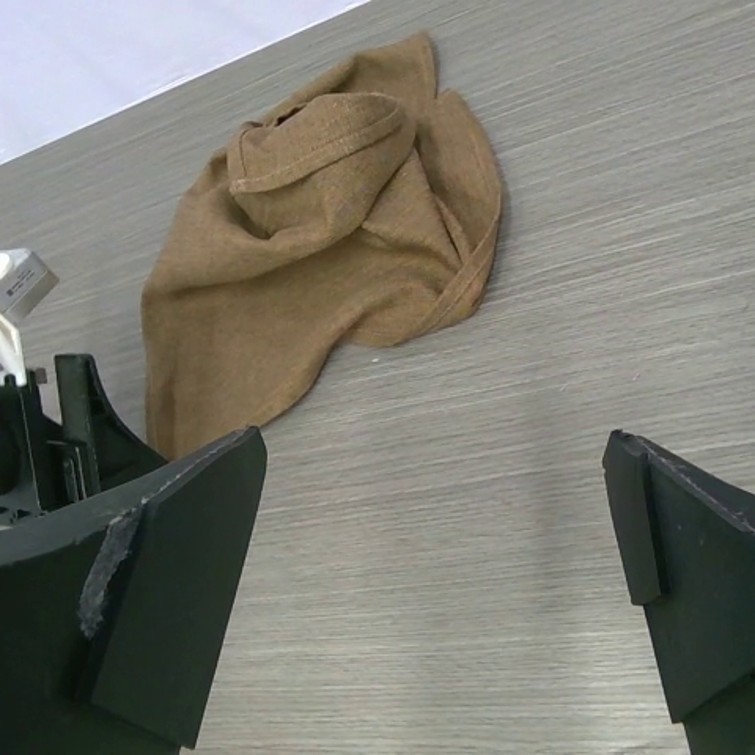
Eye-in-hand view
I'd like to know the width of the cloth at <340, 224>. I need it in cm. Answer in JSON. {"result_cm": 14.4}
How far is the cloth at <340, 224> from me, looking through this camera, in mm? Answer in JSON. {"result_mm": 370}
